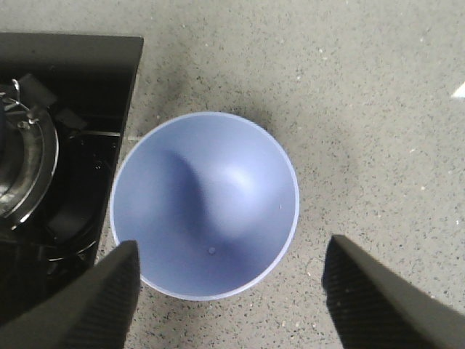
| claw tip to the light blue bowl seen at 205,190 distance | 22.9cm |
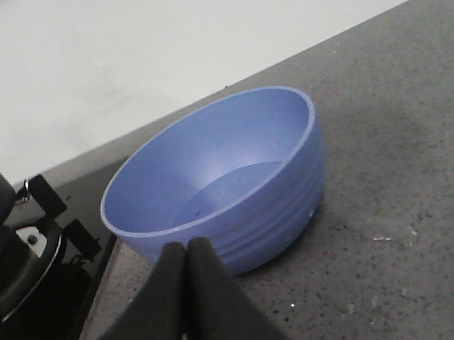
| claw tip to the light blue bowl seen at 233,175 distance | 22.3cm |
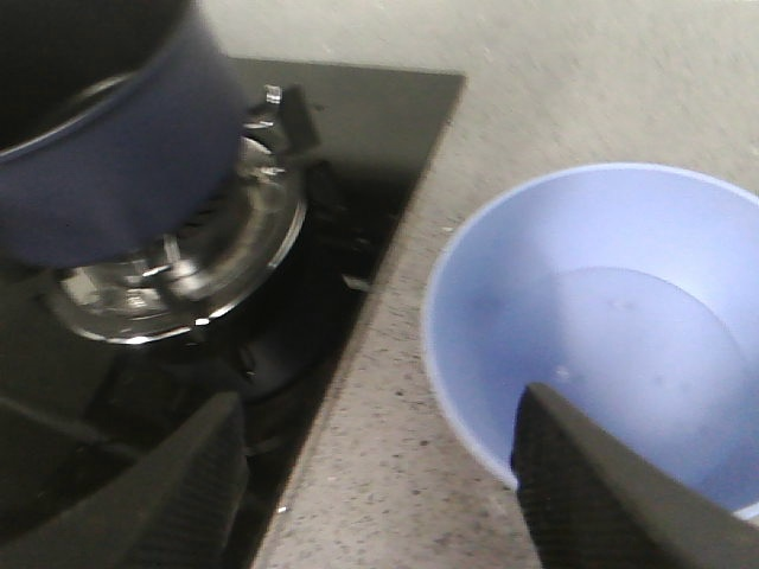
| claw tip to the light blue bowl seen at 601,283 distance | 20.2cm |
